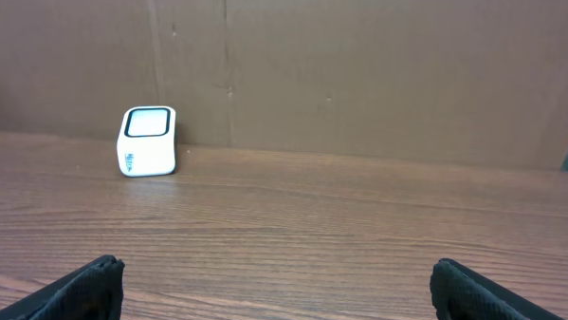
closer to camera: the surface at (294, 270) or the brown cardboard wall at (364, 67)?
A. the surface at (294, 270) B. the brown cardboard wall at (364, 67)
A
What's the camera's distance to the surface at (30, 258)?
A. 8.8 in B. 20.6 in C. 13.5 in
C
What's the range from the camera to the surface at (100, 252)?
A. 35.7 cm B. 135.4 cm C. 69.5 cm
A
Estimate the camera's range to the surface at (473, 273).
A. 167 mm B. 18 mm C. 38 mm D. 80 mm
D
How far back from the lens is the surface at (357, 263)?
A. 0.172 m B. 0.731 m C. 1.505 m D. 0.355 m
D
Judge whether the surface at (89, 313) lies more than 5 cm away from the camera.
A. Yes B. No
A
